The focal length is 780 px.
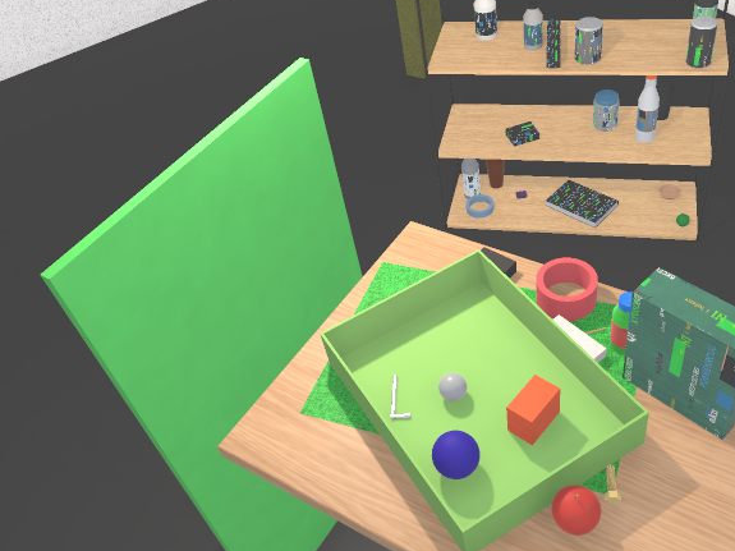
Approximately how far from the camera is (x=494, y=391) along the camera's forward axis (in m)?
1.174

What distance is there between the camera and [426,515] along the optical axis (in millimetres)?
1056

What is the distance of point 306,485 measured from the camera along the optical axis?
1.122 metres

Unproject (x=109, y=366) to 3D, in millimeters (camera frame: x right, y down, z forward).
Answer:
(-389, 137, 1199)

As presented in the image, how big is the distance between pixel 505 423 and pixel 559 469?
15.5 cm

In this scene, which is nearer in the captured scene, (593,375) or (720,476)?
(720,476)

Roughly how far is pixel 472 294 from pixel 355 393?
0.925 ft

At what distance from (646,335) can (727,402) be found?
0.440 ft

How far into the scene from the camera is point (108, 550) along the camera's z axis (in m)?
2.076

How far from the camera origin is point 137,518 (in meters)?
2.128

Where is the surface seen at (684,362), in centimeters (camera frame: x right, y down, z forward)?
(42.4, 11.6, 102.2)

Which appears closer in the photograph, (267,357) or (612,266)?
(267,357)

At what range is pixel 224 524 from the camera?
159.1cm

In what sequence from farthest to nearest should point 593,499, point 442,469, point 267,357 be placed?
point 267,357 → point 442,469 → point 593,499

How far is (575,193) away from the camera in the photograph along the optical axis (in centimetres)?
269.4

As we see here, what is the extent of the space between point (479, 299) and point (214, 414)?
537 millimetres

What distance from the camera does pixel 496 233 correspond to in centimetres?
267.0
